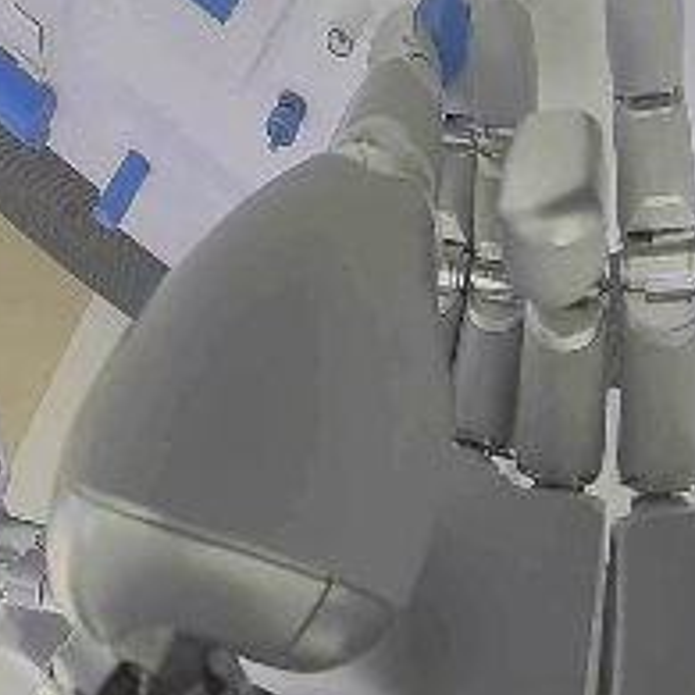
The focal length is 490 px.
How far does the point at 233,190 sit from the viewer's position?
251 millimetres

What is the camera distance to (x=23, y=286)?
61.39 inches

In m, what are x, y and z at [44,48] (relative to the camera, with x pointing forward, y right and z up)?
(0.193, -0.155, 0.110)

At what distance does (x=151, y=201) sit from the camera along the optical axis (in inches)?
11.49

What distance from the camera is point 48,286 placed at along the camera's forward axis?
5.239ft

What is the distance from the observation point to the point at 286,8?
14.6 centimetres

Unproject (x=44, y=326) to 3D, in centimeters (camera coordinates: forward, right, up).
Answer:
(160.4, -110.4, 0.2)

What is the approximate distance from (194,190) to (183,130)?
1.24 inches

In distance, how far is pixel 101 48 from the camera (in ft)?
0.668

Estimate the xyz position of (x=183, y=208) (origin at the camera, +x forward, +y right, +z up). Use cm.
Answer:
(28.2, -10.1, 6.5)

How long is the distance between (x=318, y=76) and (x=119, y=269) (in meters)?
0.420

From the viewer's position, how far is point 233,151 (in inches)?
9.11

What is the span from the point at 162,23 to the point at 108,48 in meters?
0.053

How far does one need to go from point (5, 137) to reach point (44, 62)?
23.2cm

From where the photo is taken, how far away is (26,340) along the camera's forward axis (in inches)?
61.94

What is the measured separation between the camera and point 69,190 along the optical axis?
0.391m
